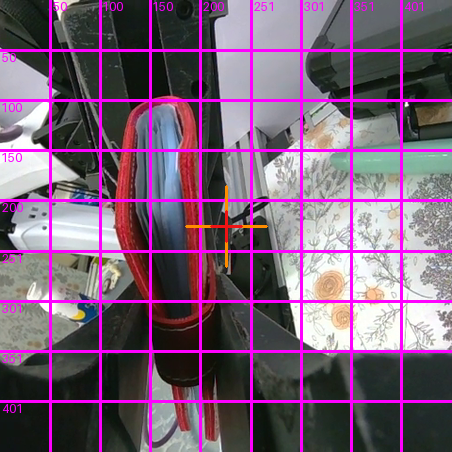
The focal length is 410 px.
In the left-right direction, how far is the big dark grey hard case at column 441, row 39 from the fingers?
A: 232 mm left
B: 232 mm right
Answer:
B
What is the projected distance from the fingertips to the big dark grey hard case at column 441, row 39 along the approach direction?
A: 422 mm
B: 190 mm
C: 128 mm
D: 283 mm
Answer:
D
